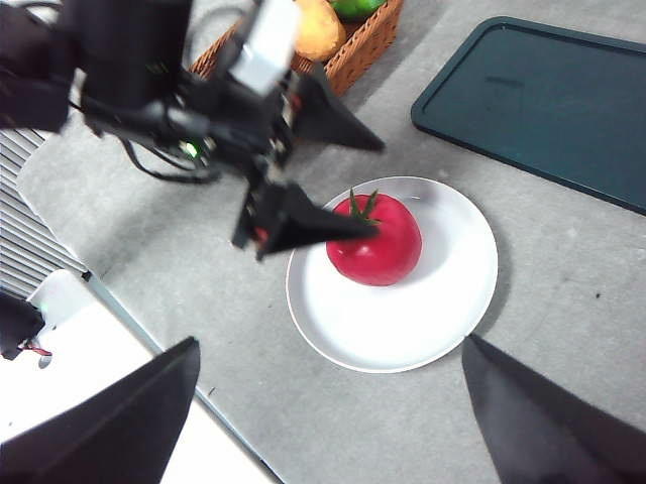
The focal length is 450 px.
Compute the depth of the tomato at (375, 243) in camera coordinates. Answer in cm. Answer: It's roughly 35.0 centimeters from the lens.
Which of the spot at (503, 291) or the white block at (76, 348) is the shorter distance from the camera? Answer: It's the spot at (503, 291).
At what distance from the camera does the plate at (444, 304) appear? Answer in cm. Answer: Roughly 37.2 centimeters from the viewpoint.
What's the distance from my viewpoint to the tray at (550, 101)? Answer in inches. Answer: Looks like 16.8 inches.
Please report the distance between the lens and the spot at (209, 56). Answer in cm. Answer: Depth: 57.0 centimeters.
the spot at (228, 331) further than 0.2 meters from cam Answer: yes
